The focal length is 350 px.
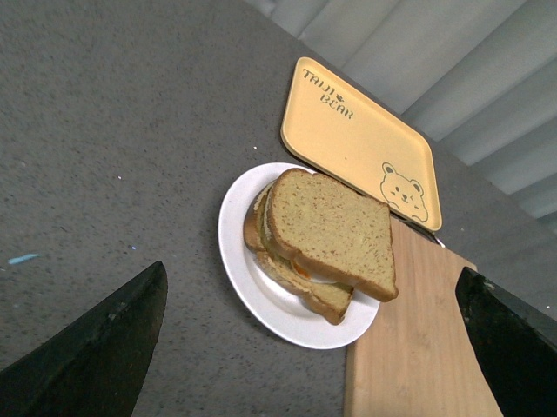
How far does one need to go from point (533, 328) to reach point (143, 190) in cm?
30.4

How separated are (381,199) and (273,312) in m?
0.284

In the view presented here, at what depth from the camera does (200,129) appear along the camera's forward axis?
0.389 metres

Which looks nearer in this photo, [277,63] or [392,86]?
[277,63]

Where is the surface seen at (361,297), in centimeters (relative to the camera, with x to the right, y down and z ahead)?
(8.7, 8.8, 36.3)

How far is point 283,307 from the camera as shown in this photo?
321 millimetres

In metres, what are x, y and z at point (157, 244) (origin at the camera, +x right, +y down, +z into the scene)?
(-0.104, 0.027, 0.299)

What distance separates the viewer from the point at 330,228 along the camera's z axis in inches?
12.72

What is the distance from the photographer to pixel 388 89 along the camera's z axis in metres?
0.659

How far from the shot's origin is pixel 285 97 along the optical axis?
51.0 centimetres

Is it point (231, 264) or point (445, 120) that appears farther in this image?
point (445, 120)

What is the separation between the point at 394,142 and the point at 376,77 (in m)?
0.129

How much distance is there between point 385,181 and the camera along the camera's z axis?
0.541m

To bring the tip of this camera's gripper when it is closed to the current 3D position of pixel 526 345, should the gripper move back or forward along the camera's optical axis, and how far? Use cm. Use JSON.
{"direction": "back", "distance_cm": 2.7}

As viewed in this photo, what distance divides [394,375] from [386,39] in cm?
52.1

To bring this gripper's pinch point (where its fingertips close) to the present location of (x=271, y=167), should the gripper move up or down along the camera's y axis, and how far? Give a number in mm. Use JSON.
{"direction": "up", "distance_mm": 69}

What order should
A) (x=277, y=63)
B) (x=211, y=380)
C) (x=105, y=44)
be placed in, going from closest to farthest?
(x=211, y=380) < (x=105, y=44) < (x=277, y=63)

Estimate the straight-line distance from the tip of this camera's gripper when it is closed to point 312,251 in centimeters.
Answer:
20.0

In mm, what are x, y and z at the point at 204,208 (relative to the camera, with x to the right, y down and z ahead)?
(-72, -6, 342)

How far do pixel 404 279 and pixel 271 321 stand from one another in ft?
0.711

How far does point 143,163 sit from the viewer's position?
0.329 m

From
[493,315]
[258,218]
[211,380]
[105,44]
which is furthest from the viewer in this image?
[105,44]

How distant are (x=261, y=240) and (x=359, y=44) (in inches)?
17.87

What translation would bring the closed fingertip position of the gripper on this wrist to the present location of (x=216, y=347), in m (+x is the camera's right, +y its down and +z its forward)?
(-0.061, 0.091, 0.182)

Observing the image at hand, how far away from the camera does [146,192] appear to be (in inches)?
12.47

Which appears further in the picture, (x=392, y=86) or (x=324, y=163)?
(x=392, y=86)

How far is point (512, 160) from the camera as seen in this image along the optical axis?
74.1cm
